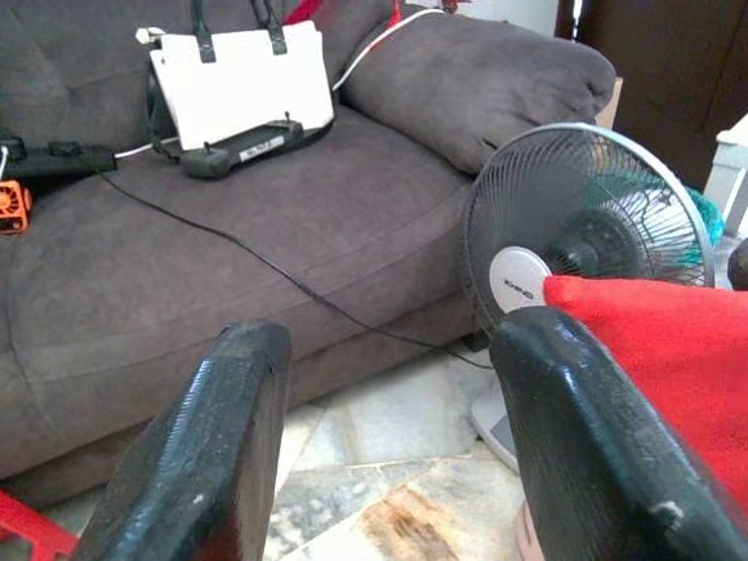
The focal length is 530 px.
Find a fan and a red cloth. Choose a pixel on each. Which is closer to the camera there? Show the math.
Fan: pixel (570, 200), depth ≈ 58.1 cm
Red cloth: pixel (691, 344), depth ≈ 35.6 cm
Depths: 35.6 < 58.1
Closer to the camera: red cloth
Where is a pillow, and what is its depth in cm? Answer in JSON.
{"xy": [462, 83], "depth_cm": 79.3}
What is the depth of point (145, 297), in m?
0.688
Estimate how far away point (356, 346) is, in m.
0.869
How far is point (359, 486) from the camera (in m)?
0.877
